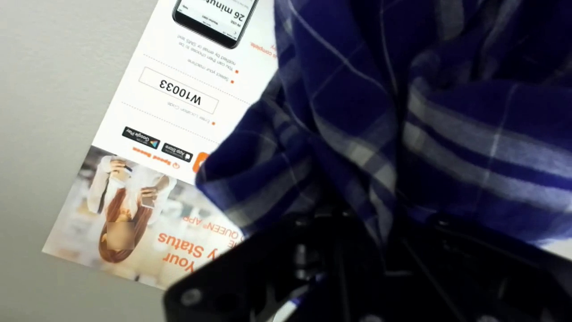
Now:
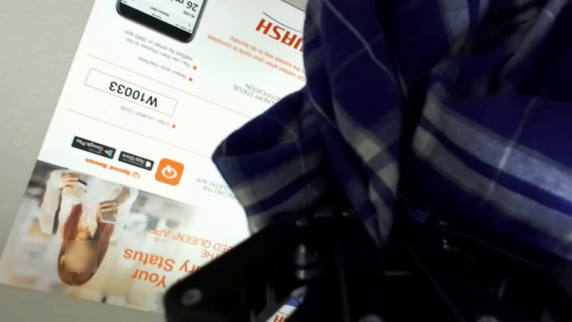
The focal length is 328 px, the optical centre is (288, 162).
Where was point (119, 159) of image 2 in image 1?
[162, 150]
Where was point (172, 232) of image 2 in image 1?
[203, 221]
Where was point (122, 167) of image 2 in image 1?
[164, 157]
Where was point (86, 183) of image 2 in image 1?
[131, 169]
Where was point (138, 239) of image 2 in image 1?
[173, 224]
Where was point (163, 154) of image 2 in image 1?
[201, 148]
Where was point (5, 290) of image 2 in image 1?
[52, 261]
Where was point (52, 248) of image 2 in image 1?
[96, 226]
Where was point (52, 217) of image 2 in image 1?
[99, 198]
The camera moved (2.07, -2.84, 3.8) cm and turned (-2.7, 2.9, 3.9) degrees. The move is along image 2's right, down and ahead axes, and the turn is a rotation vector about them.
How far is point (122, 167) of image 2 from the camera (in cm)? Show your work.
In image 1: (164, 157)
Lens distortion: small
With the camera's turn undone = (164, 157) rotated by (2.7, -2.9, -3.9) degrees = (144, 150)
Parallax in x = 144 − 122 = 22 px
Pixels from centre = 144 − 288 = -144 px
Depth = (focal length × move right − pixels from centre × move ahead) / parallax = (328 × 2.07 − (-144) × 3.8) / 22 = (678.96 − (-547.2)) / 22 = 1226.16 / 22 = 55.7 cm
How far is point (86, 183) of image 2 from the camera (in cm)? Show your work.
In image 1: (131, 169)
Lens distortion: small
With the camera's turn undone = (131, 169) rotated by (2.7, -2.9, -3.9) degrees = (111, 165)
Parallax in x = 111 − 86 = 25 px
Pixels from centre = 111 − 288 = -177 px
Depth = (focal length × move right − pixels from centre × move ahead) / parallax = (328 × 2.07 − (-177) × 3.8) / 25 = (678.96 − (-672.6)) / 25 = 1351.56 / 25 = 54.1 cm
